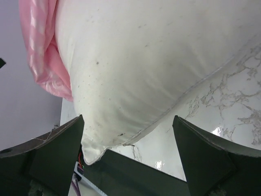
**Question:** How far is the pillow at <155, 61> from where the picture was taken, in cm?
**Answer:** 14.7 cm

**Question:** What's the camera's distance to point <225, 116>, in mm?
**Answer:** 232 mm

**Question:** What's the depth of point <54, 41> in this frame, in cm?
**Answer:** 29.6 cm

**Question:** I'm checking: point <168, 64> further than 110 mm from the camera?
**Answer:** Yes

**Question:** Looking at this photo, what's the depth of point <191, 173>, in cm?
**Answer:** 10.8 cm

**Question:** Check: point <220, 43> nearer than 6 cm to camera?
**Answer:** No

